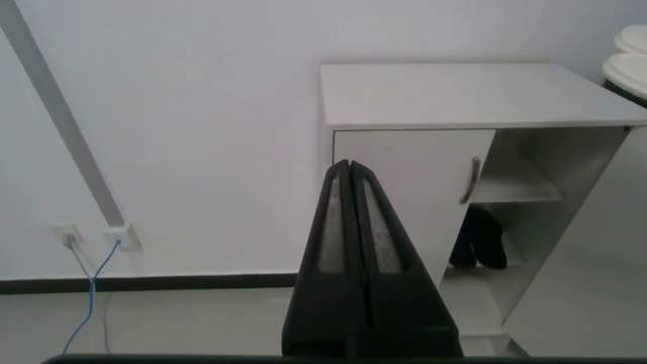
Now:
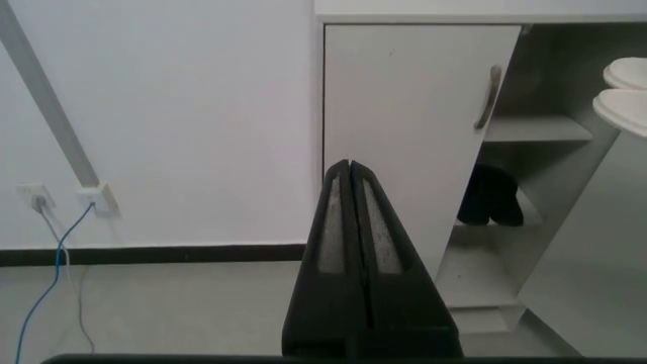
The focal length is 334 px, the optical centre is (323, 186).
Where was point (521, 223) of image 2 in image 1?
[504, 266]
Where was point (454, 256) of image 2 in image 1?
[447, 291]
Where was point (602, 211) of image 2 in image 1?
[572, 264]
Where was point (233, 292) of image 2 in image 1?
[244, 319]
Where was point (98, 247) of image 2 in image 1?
[120, 276]
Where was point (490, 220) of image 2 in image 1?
[478, 263]
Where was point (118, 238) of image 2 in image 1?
[139, 268]
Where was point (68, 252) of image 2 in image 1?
[94, 281]
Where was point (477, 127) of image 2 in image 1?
[462, 202]
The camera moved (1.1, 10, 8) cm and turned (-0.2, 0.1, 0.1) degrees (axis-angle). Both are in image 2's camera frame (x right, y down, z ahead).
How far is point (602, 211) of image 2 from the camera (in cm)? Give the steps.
In image 1: (572, 264)
Lens distortion: small
Corrected for the turn = (572, 264) rotated by (0.2, -0.1, -0.1) degrees = (571, 262)
Disparity in y = 262 - 211 = 51 px
Pixels from centre = 262 - 186 = 76 px
Depth = (focal length * move down - pixels from centre * move ahead) / disparity = (334 * 10 - 76 * 8) / 51 = (3340 - 608) / 51 = 2732 / 51 = 53.6 cm
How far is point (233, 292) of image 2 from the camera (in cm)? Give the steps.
In image 1: (244, 319)
Lens distortion: small
Corrected for the turn = (244, 319) rotated by (0.2, -0.1, -0.1) degrees = (244, 318)
Disparity in y = 318 - 292 = 26 px
Pixels from centre = 318 - 186 = 132 px
Depth = (focal length * move down - pixels from centre * move ahead) / disparity = (334 * 10 - 132 * 8) / 26 = (3340 - 1056) / 26 = 2284 / 26 = 87.8 cm
